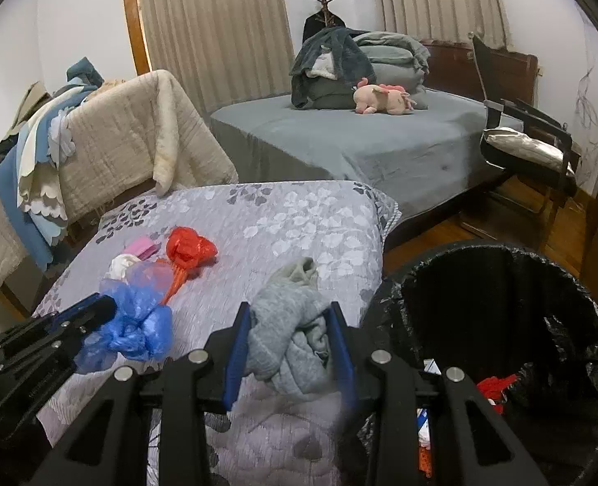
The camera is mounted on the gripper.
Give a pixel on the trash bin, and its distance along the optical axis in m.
(473, 254), 0.254 meters
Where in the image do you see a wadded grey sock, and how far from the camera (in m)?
(289, 336), 0.110 meters
